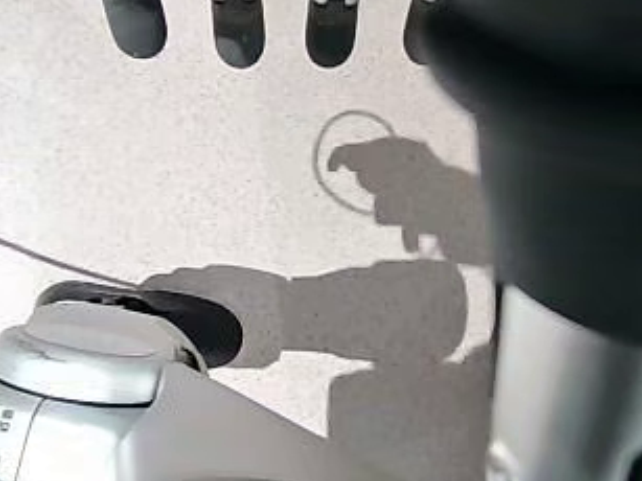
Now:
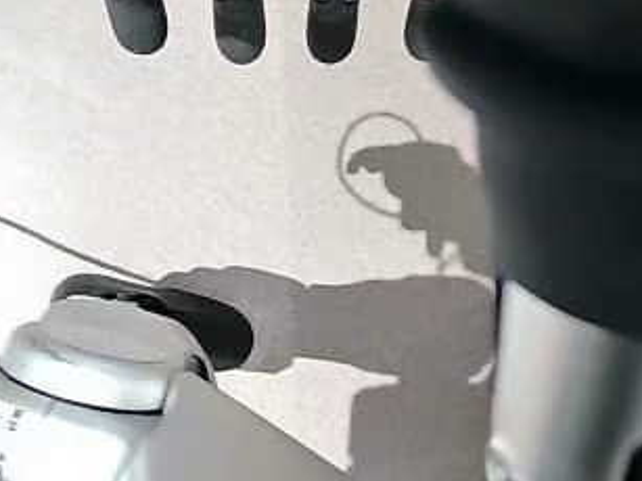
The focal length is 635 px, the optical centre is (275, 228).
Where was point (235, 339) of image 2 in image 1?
[224, 337]
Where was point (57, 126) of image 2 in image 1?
[28, 135]
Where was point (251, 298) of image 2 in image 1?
[237, 294]
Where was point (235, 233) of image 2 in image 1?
[215, 230]
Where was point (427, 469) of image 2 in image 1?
[421, 449]
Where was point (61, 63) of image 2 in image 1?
[28, 72]
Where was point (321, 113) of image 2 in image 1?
[292, 107]
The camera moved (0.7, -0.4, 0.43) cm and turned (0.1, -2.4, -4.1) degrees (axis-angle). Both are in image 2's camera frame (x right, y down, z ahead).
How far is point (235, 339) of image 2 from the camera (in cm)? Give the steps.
Same point in image 1: (224, 337)
Lens distortion: small
Without the rotation = (224, 337) rotated by (-0.1, 2.4, 4.1) degrees = (243, 335)
Disparity in x = 243 - 235 = 8 px, too small to triangulate
Estimated depth ~ 62.5 cm
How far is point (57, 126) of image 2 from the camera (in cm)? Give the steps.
Same point in image 1: (28, 135)
Lens distortion: small
Without the rotation = (28, 135) rotated by (-0.1, 2.4, 4.1) degrees = (65, 121)
Disparity in x = 65 - 57 = 8 px, too small to triangulate
Estimated depth ~ 59.8 cm
